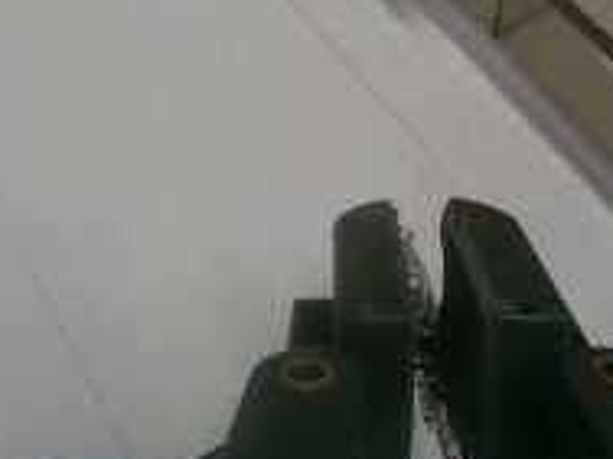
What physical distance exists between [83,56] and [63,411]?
9.4cm

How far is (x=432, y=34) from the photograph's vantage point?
0.607ft

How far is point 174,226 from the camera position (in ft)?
0.553

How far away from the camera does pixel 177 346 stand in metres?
0.156

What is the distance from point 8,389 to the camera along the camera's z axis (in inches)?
6.14

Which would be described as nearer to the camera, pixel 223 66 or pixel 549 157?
pixel 549 157

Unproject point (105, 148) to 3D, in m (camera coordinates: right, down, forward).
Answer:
(-0.049, -0.020, 0.180)

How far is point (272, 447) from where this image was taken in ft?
0.205

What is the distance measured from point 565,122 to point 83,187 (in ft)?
0.389

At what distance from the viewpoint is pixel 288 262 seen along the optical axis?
0.530 ft

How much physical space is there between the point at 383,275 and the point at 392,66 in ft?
0.346

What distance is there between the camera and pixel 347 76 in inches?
7.16

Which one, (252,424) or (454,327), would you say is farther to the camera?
(454,327)

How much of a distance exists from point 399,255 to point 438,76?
9.8 cm

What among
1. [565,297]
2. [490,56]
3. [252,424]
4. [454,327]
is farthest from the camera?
[490,56]

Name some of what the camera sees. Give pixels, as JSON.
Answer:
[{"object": "thin silvery chain", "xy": [435, 408]}]

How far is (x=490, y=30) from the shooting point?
0.182m

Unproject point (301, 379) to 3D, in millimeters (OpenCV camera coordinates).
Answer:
(0, 16, 74)
